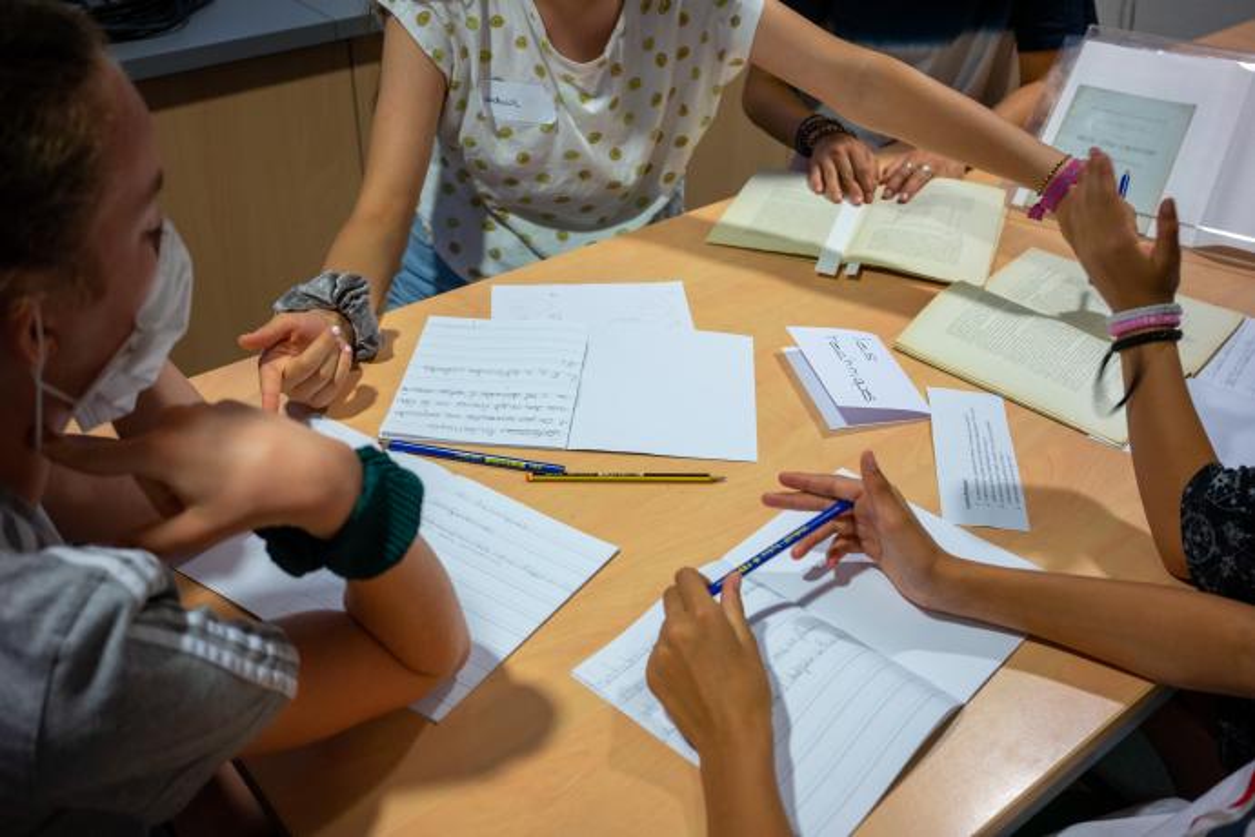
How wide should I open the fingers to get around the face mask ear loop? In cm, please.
0.4

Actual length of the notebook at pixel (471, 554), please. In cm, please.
26.0

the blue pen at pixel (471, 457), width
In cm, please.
0.8

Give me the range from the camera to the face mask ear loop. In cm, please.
68.0

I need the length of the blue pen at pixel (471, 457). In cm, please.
12.6

